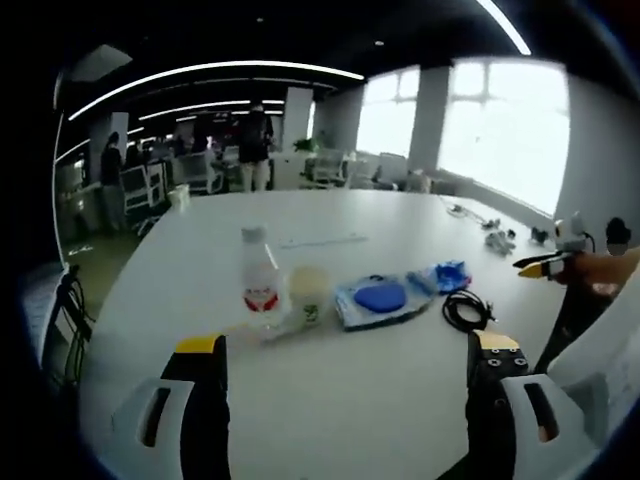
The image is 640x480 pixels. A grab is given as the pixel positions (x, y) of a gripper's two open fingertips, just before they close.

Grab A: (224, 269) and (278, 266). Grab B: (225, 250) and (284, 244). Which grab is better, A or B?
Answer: B

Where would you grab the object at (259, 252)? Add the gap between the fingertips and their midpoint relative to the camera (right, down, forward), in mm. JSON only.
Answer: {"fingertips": [[234, 256], [276, 244]], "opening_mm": 56, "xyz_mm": [-100, 4, 237]}

